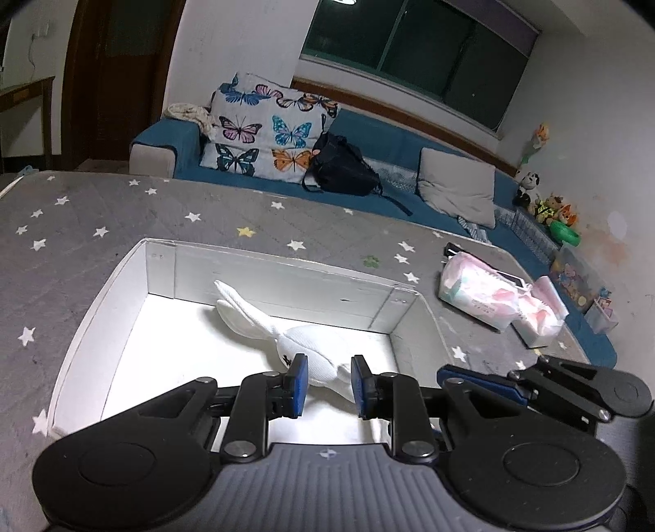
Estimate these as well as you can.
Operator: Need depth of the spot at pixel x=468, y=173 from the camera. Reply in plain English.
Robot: Seen from the camera, the spot at pixel x=468, y=173 lies at a depth of 177.5 cm.
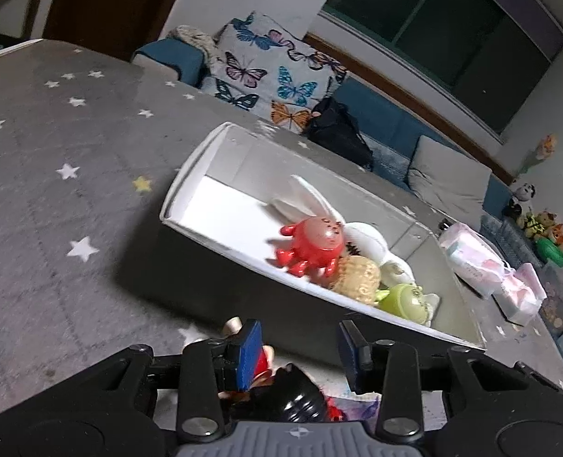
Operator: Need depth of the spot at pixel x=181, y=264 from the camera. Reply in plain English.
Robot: Seen from the camera, the spot at pixel x=181, y=264 lies at a depth of 20.1 cm.
